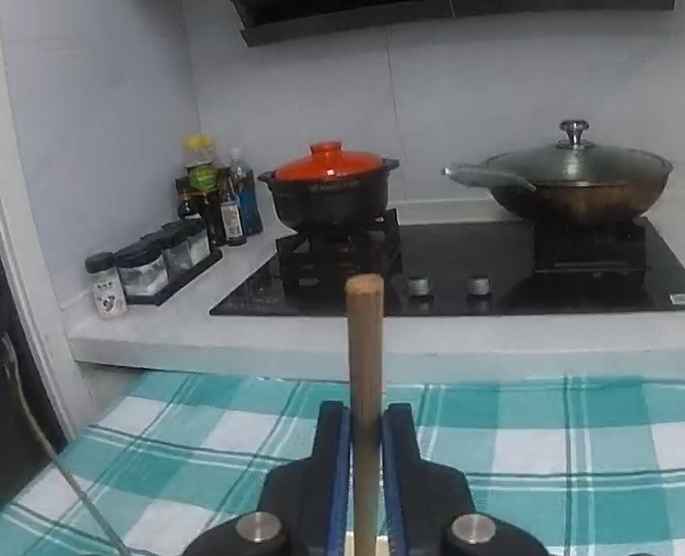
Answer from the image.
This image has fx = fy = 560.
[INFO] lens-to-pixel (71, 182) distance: 0.890 metres
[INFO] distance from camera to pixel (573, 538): 0.426 metres
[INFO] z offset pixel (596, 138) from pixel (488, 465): 0.508 metres
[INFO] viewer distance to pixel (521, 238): 1.001 metres
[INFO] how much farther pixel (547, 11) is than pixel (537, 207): 0.195 metres
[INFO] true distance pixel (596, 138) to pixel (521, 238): 0.297 metres
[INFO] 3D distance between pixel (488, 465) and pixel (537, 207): 0.409 metres
